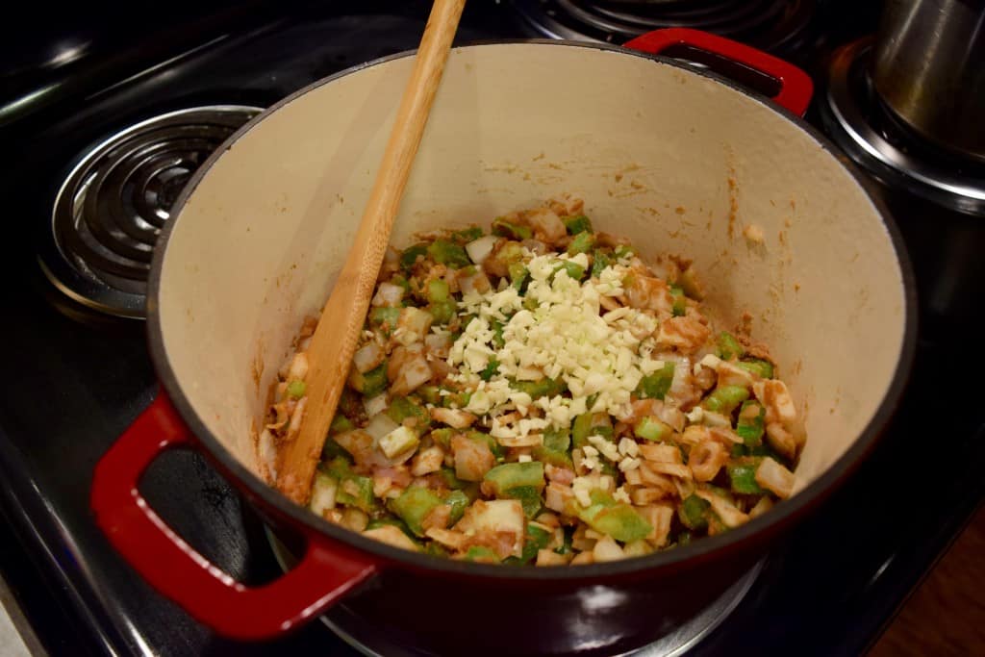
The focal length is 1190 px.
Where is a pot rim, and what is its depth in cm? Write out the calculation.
Location: (584, 570)
Edge pixels: (159, 375), (903, 387)
Size in pixels = √((903 − 159)² + (387 − 375)²) = 744 px
True size ≈ 23.2 cm
Depth = focal length × true size / size in pixels = 1190 × 23.2 / 744 = 37.1 cm
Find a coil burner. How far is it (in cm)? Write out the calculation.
Location: (127, 204)
Edge pixels: (64, 292), (198, 108)
Size in pixels = √((198 − 64)² + (292 − 108)²) = 228 px
True size ≈ 11.2 cm
Depth = focal length × true size / size in pixels = 1190 × 11.2 / 228 = 58.5 cm
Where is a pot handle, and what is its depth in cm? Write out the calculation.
Location: (192, 567)
Edge pixels: (95, 466), (315, 616)
Size in pixels = √((315 − 95)² + (616 − 466)²) = 266 px
True size ≈ 8.1 cm
Depth = focal length × true size / size in pixels = 1190 × 8.1 / 266 = 36.2 cm
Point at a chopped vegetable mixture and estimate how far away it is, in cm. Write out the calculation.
Location: (544, 402)
Edge pixels: (277, 391), (793, 414)
Size in pixels = √((793 − 277)² + (414 − 391)²) = 517 px
True size ≈ 21.9 cm
Depth = focal length × true size / size in pixels = 1190 × 21.9 / 517 = 50.4 cm
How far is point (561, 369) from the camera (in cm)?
50.9
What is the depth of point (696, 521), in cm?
46.3
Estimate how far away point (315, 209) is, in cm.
52.8
